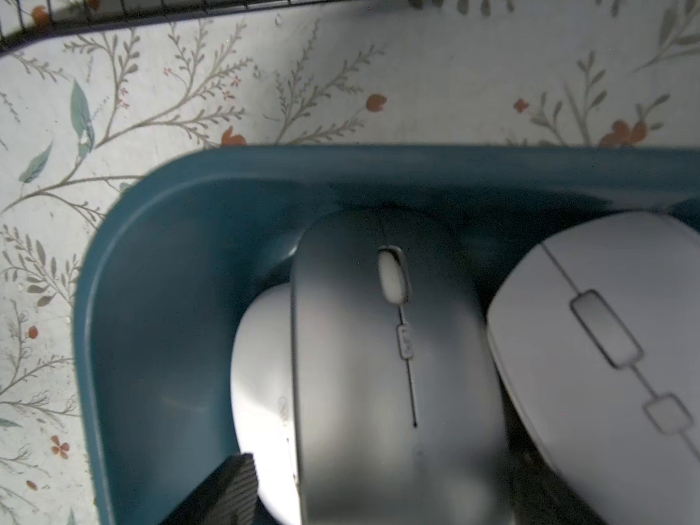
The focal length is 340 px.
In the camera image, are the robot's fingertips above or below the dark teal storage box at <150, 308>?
Below

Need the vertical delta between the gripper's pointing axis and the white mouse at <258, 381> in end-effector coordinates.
Up: 0.4 inches

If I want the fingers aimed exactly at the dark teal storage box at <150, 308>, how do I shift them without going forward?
Left: 2.5 inches, up: 1.7 inches

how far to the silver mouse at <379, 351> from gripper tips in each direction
Left: 0.1 inches, up: 1.4 inches, forward: 0.3 inches

